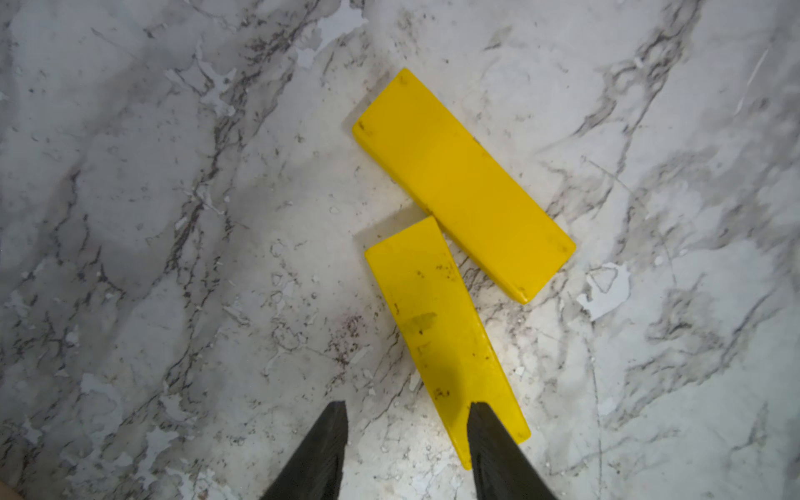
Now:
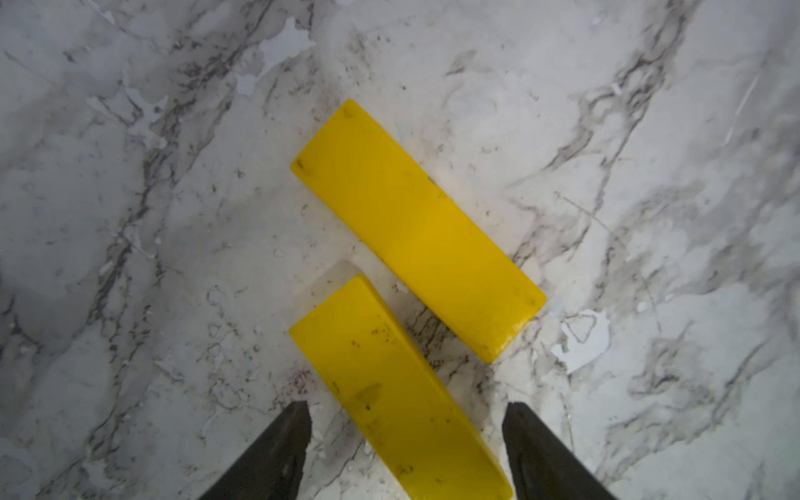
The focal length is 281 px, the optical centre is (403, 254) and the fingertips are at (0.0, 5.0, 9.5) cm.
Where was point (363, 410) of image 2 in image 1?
[416, 334]
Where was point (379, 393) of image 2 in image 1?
[432, 321]
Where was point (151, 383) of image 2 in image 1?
[220, 326]
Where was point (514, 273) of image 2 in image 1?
[548, 224]
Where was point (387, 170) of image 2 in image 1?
[438, 131]
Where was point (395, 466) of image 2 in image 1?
[434, 389]
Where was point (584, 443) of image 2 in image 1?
[606, 384]
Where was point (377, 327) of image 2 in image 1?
[441, 264]
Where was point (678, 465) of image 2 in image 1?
[690, 404]
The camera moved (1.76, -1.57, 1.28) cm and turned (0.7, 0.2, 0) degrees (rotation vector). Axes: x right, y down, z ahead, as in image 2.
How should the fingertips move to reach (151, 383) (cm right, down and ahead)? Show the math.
In image 1: (220, 326)
Lens distortion: small
Corrected for the turn = (220, 326) rotated by (-0.7, -0.2, 0) degrees = (218, 330)
Disparity in x = 218 − 151 = 67 px
Pixels from centre = 218 − 403 = -185 px
Depth = (focal length × move right − pixels from centre × move ahead) ÷ disparity = (281 × 1.76 − (-185) × 1.28) ÷ 67 = (494.56 − (-236.8)) ÷ 67 = 731.36 ÷ 67 = 10.9 cm
Right of the camera ≈ -9.9 cm
Down from the camera ≈ 4.7 cm
Offset = (right, down, depth) − fingertips = (-9.9, 4.7, 10.9) − (0.0, 5.0, 9.5) = (-9.9, -0.3, 1.4) cm
Would the fingertips close on that exact spot? no
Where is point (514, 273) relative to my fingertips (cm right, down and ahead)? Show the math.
In image 1: (548, 224)
Lens distortion: small
Corrected for the turn = (548, 224) rotated by (-0.7, -0.2, 0) degrees = (547, 228)
Disparity in y = 228 − 273 = -45 px
Pixels from centre = 228 − 254 = -26 px
Depth = (focal length × move down − pixels from centre × move ahead) ÷ disparity = (281 × (-1.57) − (-26) × 1.28) ÷ (-45) = (-441.17 − (-33.28)) ÷ (-45) = -407.89 ÷ (-45) = 9.1 cm
Right of the camera = (x − centre x) × depth ÷ focal length = (514 − 403) × 9.1 ÷ 281 = 3.6 cm
Down from the camera = (y − centre y) × depth ÷ focal length = (273 − 254) × 9.1 ÷ 281 = 0.6 cm
Offset = (right, down, depth) − fingertips = (3.6, 0.6, 9.1) − (0.0, 5.0, 9.5) = (3.6, -4.4, -0.4) cm
Would the fingertips close on that exact spot? no
